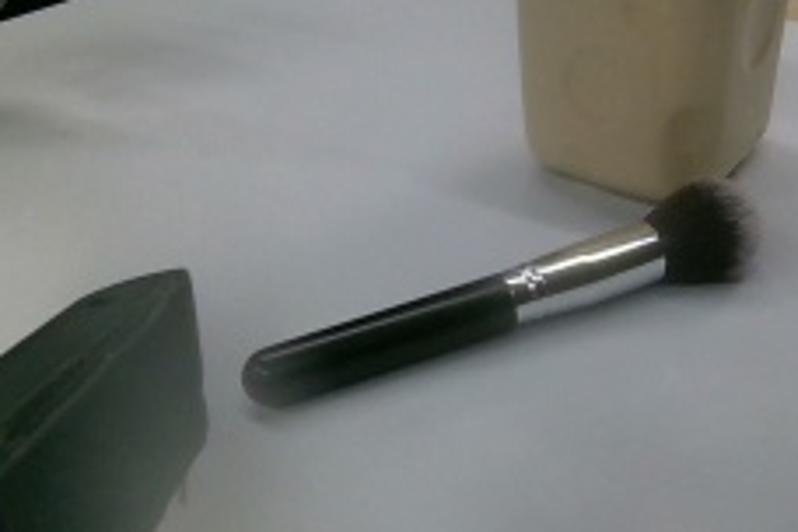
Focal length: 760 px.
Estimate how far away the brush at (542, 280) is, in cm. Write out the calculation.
True size ≈ 15.2 cm
Endpoints: (245, 365), (740, 224)
Size in the image = sqrt((740 - 245)^2 + (365 - 224)^2) = 515 px
Distance from the camera = focal length * true size / size in the image = 760 * 15.2 / 515 = 22.4 cm
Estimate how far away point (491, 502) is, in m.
0.184
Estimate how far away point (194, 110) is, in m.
0.385
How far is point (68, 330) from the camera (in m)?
0.074
